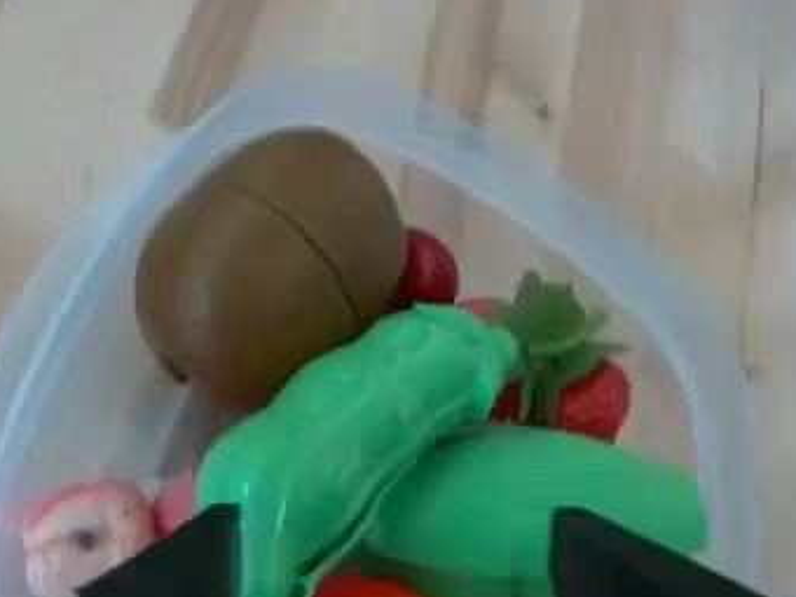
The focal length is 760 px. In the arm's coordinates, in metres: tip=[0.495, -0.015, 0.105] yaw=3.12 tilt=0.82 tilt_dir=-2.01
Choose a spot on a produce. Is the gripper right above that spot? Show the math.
Produce: at (347, 434)
Spot straight below the gripper: (349, 559)
Error right in the image ≈ -0.001 m
Error up in the image ≈ 0.021 m
Image right, in the arm's axes = (cos(yaw), sin(yaw)) = (cos(3.12), sin(3.12)) = (-1.000, 0.022)
Image up, in the arm's axes = (-sin(yaw), cos(yaw)) = (-0.022, -1.000)
Move = error right × image right + error up × image up = -0.001 × (-1.000, 0.022) + 0.021 × (-0.022, -1.000) = (0.001, -0.021) m
New position = tip + move = (0.495, -0.015) + (0.001, -0.021) = (0.496, -0.036) m
Distance to move = √(0.001² + (-0.021)²) = 0.021 m
Lined up (within 0.02 m)? 0.021 ≥ 0.02, so no
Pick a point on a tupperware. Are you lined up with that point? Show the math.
Tupperware: at (43, 378)
Spot straight below the gripper: (349, 559)
Error right in the image ≈ -0.051 m
Error up in the image ≈ 0.048 m
Image right, in the arm's axes = (cos(yaw), sin(yaw)) = (cos(3.12), sin(3.12)) = (-1.000, 0.022)
Image up, in the arm's axes = (-sin(yaw), cos(yaw)) = (-0.022, -1.000)
Move = error right × image right + error up × image up = -0.051 × (-1.000, 0.022) + 0.048 × (-0.022, -1.000) = (0.050, -0.049) m
New position = tip + move = (0.495, -0.015) + (0.050, -0.049) = (0.545, -0.064) m
Distance to move = √(0.050² + (-0.049)²) = 0.070 m
Lined up (within 0.02 m)? 0.070 ≥ 0.02, so no
